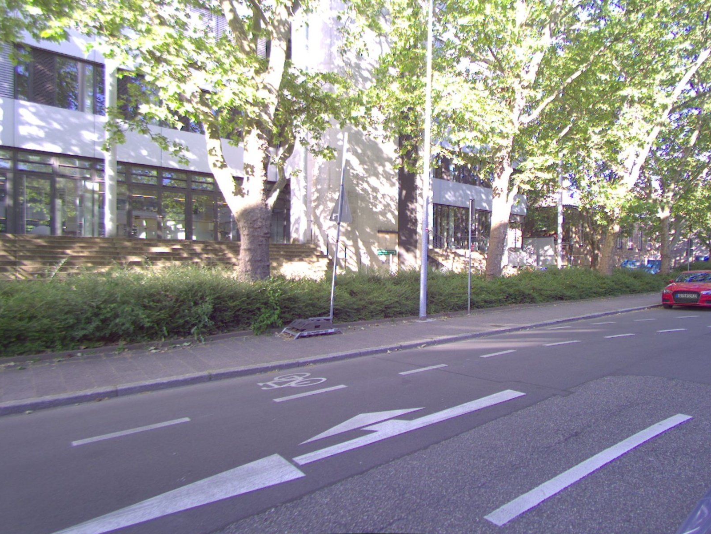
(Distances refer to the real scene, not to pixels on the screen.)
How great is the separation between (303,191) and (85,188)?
29.6 feet

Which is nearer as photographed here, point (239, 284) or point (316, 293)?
point (239, 284)

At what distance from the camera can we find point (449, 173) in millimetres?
32656

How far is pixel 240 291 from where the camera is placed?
8661mm

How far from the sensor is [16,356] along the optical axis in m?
6.56

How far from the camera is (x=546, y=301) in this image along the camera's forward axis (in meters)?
15.3

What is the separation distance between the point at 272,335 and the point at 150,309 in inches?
85.3

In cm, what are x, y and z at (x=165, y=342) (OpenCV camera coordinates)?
(-322, 124, 772)

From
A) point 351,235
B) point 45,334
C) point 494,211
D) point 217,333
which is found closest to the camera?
point 45,334

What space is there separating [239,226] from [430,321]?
5.06 meters

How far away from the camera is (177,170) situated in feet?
67.3

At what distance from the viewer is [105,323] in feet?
24.1

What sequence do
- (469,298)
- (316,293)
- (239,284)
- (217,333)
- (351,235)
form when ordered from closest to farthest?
(217,333) → (239,284) → (316,293) → (469,298) → (351,235)

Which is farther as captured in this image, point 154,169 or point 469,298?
point 154,169

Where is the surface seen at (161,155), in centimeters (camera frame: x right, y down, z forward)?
(-848, -469, 1977)

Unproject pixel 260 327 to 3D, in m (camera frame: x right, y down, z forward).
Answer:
(-1.86, 1.14, 8.76)

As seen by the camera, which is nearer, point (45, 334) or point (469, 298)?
point (45, 334)

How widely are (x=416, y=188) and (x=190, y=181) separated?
10933 mm

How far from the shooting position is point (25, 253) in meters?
12.7

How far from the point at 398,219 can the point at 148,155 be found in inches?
455

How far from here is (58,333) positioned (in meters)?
6.93

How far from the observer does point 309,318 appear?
8.98m

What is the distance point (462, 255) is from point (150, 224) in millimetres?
16871
